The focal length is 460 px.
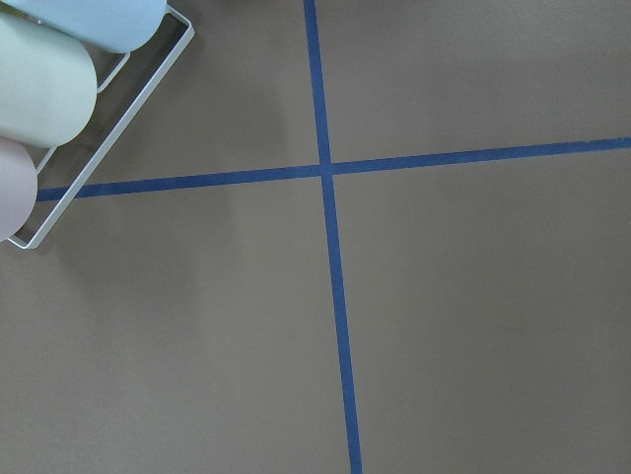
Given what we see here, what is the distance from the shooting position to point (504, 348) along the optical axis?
401 mm

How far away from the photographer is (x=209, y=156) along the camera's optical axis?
1.272ft

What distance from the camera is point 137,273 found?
383 millimetres

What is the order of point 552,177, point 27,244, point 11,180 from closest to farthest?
point 11,180 < point 27,244 < point 552,177

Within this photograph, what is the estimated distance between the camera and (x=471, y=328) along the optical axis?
1.311 ft

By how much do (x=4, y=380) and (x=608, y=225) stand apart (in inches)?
21.03

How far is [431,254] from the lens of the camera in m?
0.40

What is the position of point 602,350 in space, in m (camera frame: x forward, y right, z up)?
(0.406, 0.255, -0.098)

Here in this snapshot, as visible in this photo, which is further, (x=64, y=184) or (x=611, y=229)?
(x=611, y=229)

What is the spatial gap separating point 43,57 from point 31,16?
0.02 m

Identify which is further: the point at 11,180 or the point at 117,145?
the point at 117,145

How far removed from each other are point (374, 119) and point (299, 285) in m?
0.16

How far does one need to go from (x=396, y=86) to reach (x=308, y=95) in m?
0.08

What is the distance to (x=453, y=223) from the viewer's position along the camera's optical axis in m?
0.40

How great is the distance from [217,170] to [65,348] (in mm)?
193

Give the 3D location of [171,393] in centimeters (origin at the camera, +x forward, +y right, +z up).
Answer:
(38.3, -12.1, -12.8)

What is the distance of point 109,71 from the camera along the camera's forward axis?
1.245 feet

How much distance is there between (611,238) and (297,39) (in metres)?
0.33

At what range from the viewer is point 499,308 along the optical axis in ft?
1.32

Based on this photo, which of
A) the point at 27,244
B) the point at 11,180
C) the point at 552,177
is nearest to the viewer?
the point at 11,180

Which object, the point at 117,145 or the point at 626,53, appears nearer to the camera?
the point at 117,145

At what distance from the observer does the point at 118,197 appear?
383 mm

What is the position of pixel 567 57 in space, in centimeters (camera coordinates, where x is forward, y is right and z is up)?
(40.8, 22.5, 16.2)
